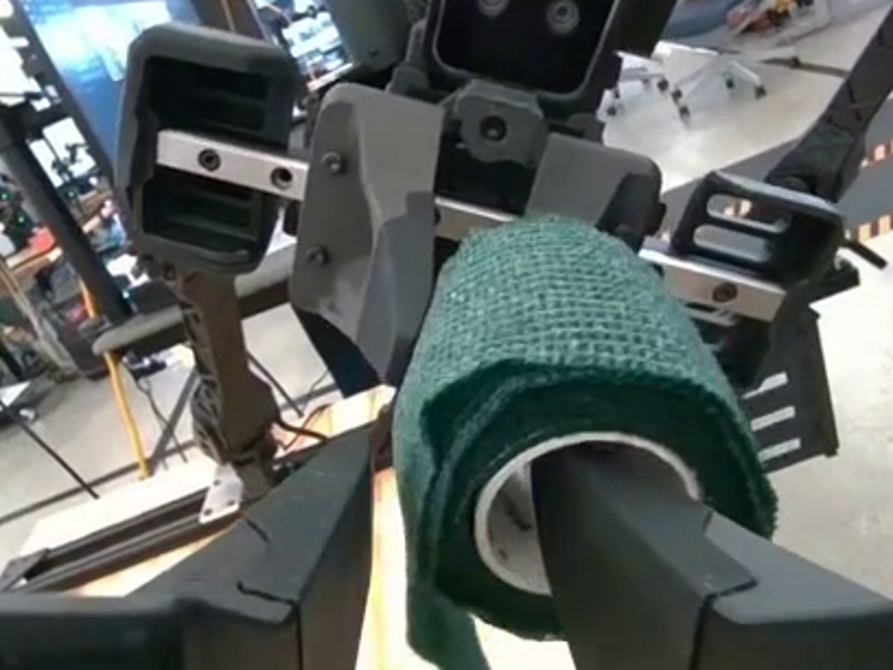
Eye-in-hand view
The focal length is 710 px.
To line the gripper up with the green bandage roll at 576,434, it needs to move 13 millimeters to the right.
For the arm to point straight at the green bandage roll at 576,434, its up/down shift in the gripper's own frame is 13 millimeters up.
